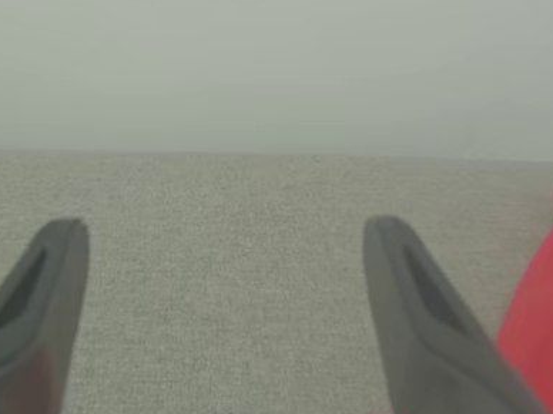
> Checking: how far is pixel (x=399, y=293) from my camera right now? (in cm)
9 cm
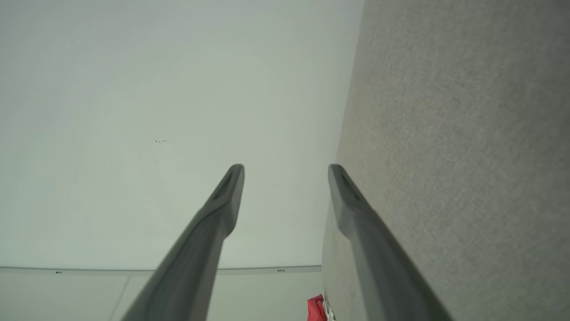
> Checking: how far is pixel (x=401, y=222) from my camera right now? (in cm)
20 cm
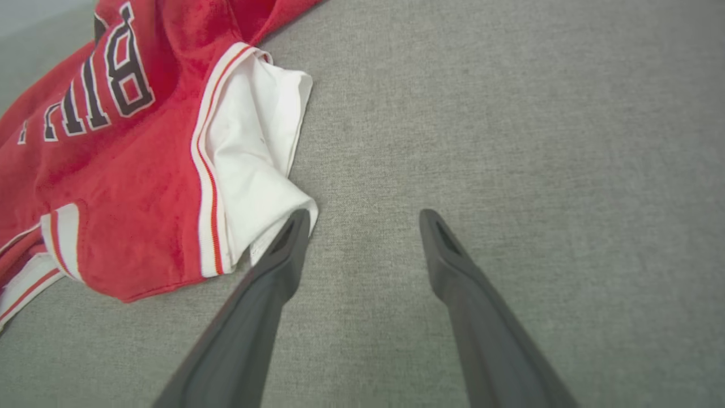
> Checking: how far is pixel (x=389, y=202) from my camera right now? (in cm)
15 cm
